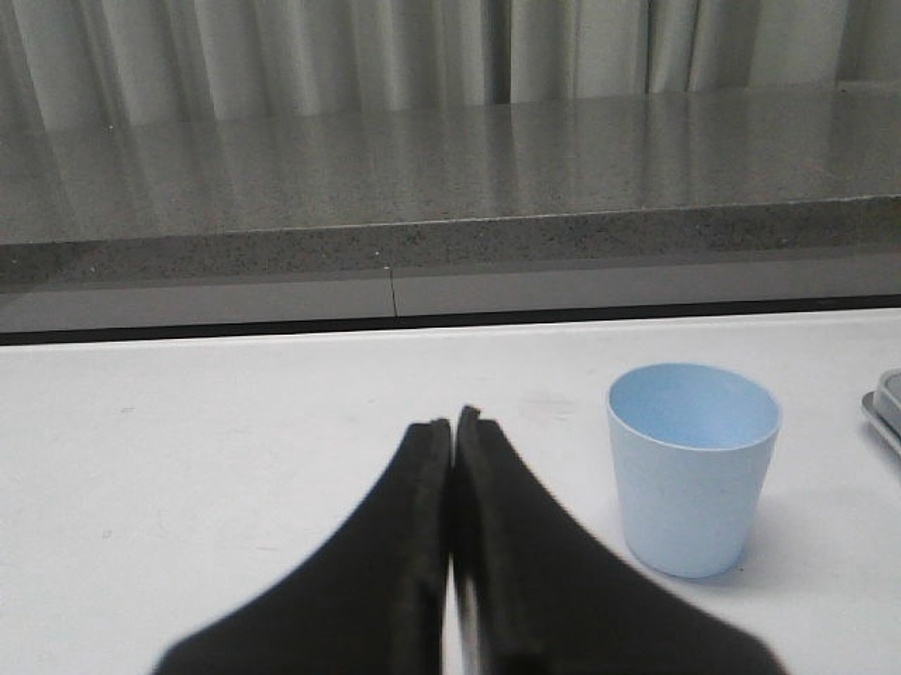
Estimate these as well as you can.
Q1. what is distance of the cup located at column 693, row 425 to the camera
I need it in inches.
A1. 14.1

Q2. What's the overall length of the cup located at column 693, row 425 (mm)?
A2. 101

